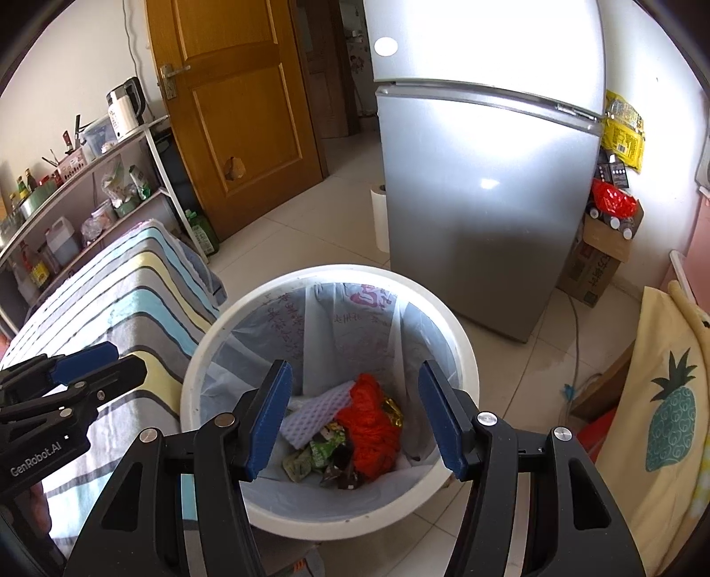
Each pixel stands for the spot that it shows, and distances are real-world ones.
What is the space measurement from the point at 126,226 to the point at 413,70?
1414mm

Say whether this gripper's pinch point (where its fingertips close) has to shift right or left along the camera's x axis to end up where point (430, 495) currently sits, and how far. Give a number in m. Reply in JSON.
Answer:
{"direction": "right", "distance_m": 0.044}

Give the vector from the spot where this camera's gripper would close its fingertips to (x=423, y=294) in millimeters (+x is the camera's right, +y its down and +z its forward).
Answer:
(60, -40, 106)

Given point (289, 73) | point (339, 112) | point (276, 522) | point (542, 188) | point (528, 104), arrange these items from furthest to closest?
point (339, 112) → point (289, 73) → point (542, 188) → point (528, 104) → point (276, 522)

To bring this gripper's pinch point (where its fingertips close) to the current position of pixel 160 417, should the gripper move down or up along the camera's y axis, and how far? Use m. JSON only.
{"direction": "down", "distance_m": 0.054}

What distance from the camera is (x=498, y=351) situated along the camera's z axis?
2.230 ft

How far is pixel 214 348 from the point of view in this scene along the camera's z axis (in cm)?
23.6

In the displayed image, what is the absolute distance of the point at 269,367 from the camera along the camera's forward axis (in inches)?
11.92

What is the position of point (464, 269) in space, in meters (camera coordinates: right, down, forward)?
(0.283, -0.073, 0.653)

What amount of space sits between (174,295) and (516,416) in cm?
75.8

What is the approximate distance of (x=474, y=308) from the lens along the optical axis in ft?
2.340

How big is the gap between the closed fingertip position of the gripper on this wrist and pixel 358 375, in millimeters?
190

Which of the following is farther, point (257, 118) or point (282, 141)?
point (282, 141)

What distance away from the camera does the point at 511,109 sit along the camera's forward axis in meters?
0.327

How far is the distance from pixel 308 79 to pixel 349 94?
4.805 feet

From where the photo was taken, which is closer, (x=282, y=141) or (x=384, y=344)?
(x=384, y=344)

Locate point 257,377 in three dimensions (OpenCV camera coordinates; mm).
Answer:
(-109, 90, 288)

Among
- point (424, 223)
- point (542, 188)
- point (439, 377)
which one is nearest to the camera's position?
point (439, 377)

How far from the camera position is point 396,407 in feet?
1.051

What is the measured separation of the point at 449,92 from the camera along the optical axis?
0.385 metres

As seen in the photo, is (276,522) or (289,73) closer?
(276,522)

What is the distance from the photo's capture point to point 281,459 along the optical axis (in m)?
0.265

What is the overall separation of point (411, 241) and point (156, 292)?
2.037ft

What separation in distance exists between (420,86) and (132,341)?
624mm

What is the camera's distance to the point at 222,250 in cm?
125.1

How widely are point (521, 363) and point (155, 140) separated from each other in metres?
1.835

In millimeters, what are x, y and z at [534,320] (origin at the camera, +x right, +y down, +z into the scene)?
(465, 57, 587)
